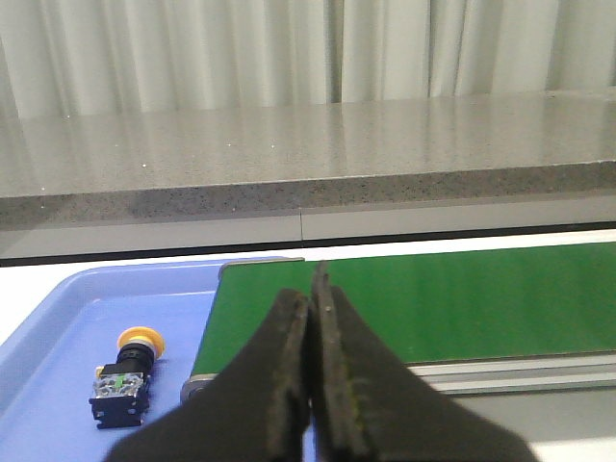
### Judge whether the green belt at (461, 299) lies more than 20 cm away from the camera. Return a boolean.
true

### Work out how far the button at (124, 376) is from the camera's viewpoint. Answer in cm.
I'd say 36.5 cm.

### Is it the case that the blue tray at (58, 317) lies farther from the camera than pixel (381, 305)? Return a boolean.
true

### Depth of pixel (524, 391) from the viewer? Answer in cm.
Somewhere near 34.3 cm.

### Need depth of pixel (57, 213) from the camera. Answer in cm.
It's about 59.6 cm away.

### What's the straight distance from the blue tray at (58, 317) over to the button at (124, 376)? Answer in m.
That's roughly 0.151 m.

